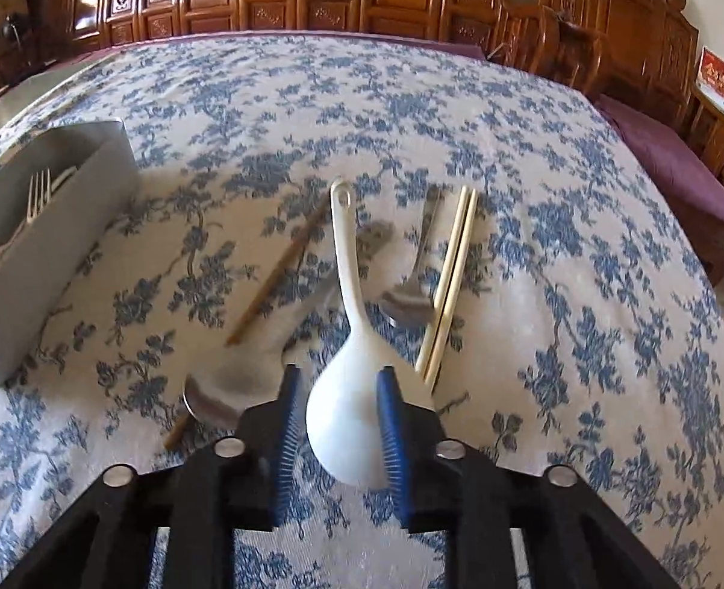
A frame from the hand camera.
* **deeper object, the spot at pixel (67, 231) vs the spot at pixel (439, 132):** The spot at pixel (439, 132)
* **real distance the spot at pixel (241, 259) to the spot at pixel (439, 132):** 23 cm
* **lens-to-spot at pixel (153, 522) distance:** 6 cm
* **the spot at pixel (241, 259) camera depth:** 21 cm
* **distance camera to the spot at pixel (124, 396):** 15 cm
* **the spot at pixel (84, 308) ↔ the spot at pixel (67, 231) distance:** 5 cm
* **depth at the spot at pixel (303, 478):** 14 cm
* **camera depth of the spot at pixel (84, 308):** 18 cm
